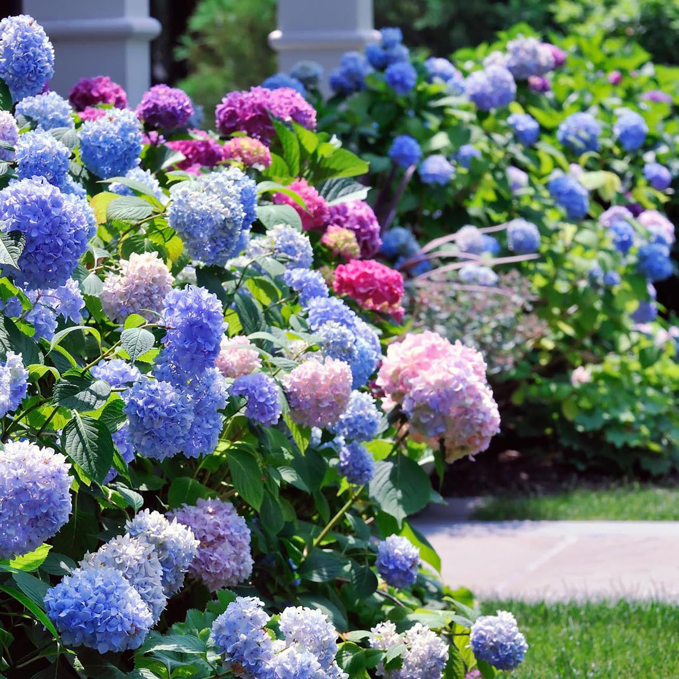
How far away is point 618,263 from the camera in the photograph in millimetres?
11009

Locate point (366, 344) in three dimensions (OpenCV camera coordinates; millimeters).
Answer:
(56, 11, 4719)

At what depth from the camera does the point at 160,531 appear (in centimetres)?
353

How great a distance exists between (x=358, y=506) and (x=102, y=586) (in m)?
2.51

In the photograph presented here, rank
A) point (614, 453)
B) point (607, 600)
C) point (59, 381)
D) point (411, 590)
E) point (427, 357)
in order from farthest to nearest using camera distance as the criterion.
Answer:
point (614, 453)
point (607, 600)
point (411, 590)
point (427, 357)
point (59, 381)

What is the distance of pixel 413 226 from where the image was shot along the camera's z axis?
36.3ft

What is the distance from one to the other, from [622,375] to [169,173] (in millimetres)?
6676

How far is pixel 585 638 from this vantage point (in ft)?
21.0

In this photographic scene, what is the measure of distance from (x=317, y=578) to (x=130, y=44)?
16.3ft

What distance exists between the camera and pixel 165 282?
3954 millimetres

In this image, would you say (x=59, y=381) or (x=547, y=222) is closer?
(x=59, y=381)

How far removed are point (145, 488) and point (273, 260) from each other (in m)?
0.78

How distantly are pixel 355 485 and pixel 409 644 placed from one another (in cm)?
75

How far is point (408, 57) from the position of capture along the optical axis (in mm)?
10535

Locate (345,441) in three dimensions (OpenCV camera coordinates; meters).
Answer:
(0.01, 0.22, 4.83)

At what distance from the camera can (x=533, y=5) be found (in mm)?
29768

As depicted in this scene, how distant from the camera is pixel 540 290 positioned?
11.1 m

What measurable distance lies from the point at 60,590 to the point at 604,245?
8.36 m

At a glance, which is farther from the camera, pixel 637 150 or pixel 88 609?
pixel 637 150

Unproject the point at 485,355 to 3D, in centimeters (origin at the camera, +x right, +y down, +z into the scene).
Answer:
(66, 7, 1008)

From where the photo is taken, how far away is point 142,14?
9516mm

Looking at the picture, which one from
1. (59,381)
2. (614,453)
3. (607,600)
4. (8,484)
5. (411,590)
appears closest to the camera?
(8,484)

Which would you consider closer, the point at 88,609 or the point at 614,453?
the point at 88,609
